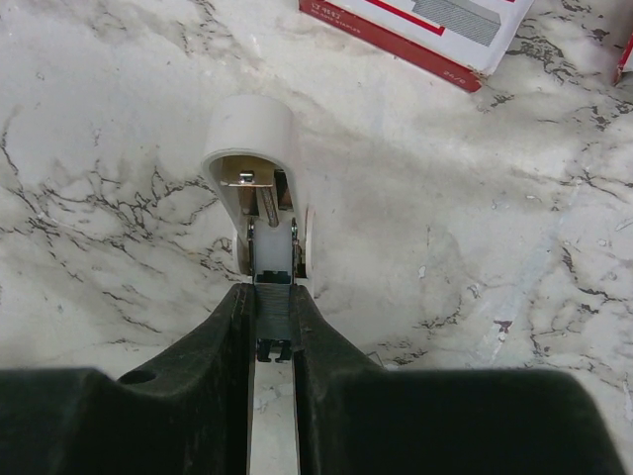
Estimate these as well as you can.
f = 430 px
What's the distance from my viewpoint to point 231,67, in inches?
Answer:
6.2 in.
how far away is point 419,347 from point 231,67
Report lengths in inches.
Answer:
5.1 in.
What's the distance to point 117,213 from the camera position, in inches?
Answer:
6.7 in.
